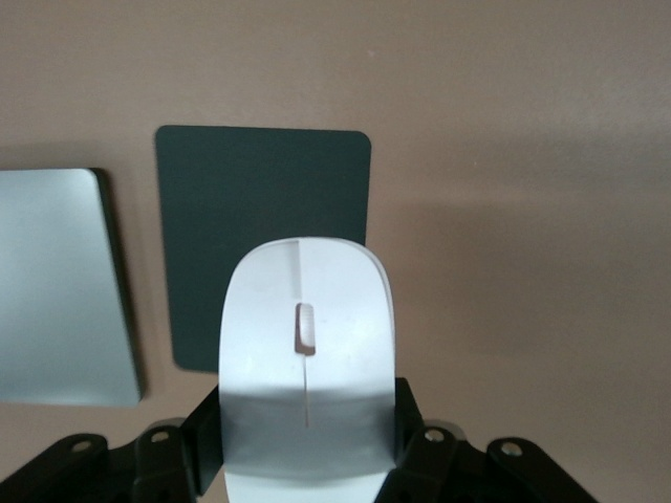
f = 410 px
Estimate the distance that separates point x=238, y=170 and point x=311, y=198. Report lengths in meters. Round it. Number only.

0.06

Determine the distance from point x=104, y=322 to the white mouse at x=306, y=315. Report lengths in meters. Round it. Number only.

0.28

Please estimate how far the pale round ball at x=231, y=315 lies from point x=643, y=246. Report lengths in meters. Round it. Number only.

no pale round ball in view

